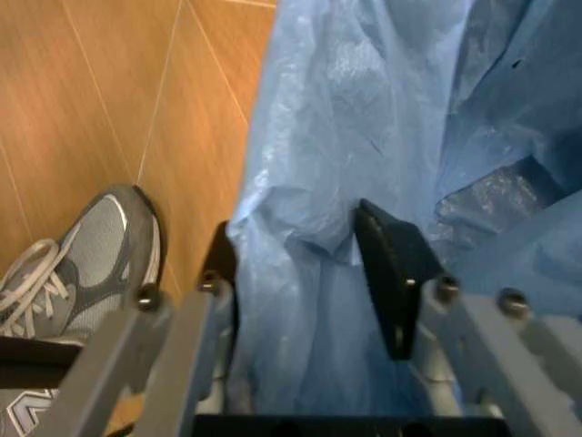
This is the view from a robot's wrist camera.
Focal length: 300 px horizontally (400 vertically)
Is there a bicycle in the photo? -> No, there isn't.
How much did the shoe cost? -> Can't tell from the photo.
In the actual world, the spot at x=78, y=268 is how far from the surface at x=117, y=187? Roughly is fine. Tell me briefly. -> roughly 65 millimetres
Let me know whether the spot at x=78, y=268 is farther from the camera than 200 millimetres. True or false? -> true
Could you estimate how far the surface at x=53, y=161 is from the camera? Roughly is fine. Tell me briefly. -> Approximately 347 millimetres.
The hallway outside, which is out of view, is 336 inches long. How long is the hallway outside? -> 336 inches.
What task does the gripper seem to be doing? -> Gripping or handling a blue plastic bag.
